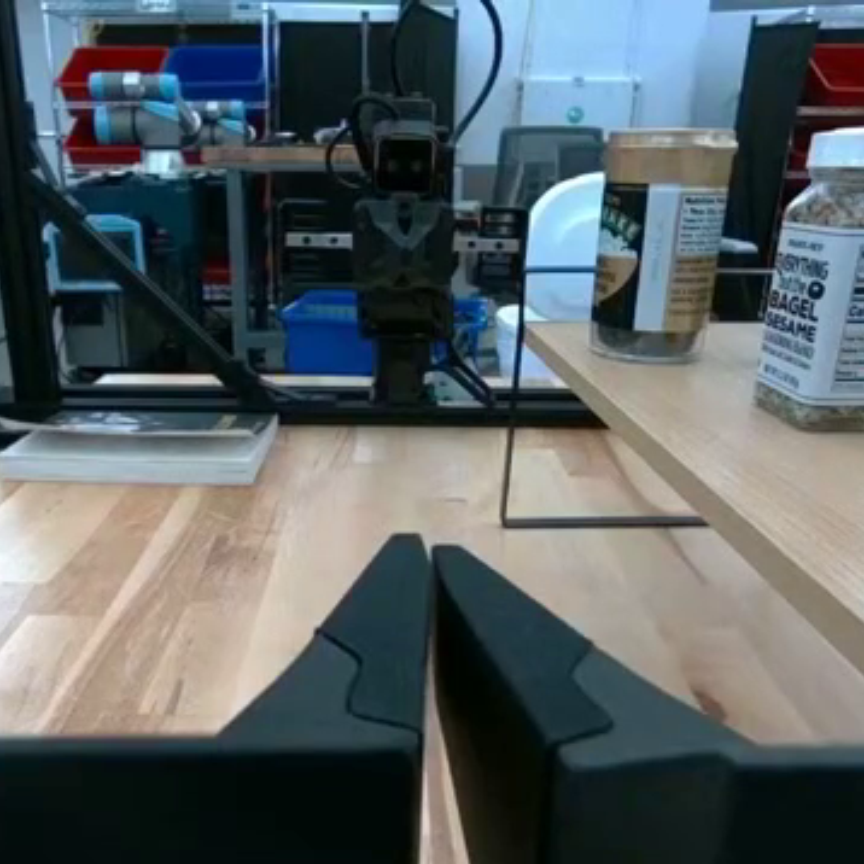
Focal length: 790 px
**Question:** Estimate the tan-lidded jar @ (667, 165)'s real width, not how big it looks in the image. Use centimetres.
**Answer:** I'd put it at 5.7 centimetres.

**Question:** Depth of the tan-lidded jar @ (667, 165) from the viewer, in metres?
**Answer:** About 0.364 metres.

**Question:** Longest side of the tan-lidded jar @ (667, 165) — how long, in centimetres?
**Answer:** It comes to about 11.0 centimetres.

